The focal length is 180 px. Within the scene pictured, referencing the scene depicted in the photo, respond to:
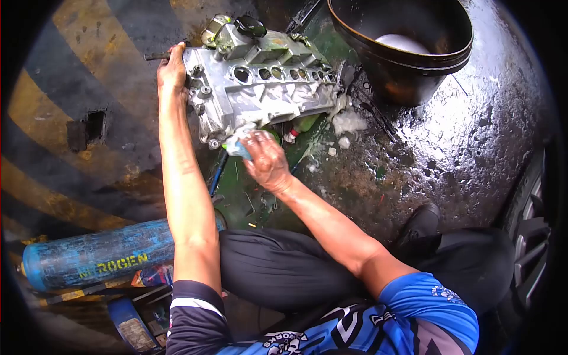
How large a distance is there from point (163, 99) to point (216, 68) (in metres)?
0.11

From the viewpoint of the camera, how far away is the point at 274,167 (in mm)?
332

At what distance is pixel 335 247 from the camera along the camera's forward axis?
33.6 centimetres

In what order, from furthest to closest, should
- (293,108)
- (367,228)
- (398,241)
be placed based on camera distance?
(367,228) > (398,241) > (293,108)

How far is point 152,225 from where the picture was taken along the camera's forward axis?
2.176ft

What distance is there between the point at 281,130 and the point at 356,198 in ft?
1.28

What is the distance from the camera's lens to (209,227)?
30.2 cm

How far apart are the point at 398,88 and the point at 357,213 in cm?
42.6

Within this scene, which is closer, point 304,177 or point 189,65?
point 189,65

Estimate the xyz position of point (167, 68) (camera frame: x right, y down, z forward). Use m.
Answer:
(-0.194, -0.198, 0.233)

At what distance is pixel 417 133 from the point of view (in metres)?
0.44

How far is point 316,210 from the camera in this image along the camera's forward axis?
354mm

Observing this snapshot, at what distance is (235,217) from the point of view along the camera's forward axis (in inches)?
37.33

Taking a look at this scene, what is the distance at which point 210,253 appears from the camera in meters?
0.28

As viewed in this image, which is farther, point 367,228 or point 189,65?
point 367,228

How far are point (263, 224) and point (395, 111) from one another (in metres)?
0.73

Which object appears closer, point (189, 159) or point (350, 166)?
point (189, 159)

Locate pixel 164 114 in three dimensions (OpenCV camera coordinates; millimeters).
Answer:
(-187, -110, 246)

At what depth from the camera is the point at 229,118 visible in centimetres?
29.4

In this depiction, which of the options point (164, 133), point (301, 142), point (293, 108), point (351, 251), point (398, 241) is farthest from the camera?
point (301, 142)

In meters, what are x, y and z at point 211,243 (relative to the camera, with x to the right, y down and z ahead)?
(-0.119, 0.111, 0.299)

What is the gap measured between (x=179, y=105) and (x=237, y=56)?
15.3cm

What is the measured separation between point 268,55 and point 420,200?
608mm
